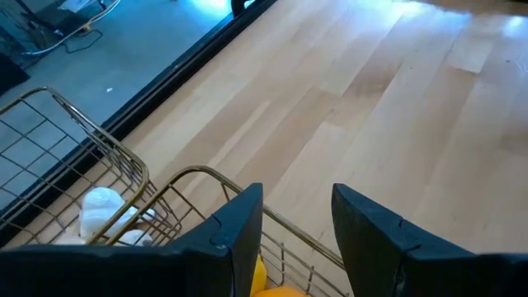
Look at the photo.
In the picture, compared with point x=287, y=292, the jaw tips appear higher.
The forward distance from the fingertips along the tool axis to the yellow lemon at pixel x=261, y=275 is 0.086 metres.
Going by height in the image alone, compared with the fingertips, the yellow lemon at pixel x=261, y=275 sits lower.
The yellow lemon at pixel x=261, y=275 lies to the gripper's left.
